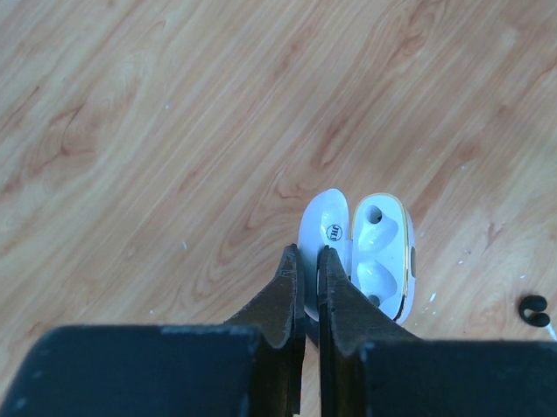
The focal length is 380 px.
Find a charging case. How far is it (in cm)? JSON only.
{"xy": [373, 242], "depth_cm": 14.9}
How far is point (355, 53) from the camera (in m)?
0.340
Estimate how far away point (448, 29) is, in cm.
34.0
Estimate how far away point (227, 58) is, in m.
0.342
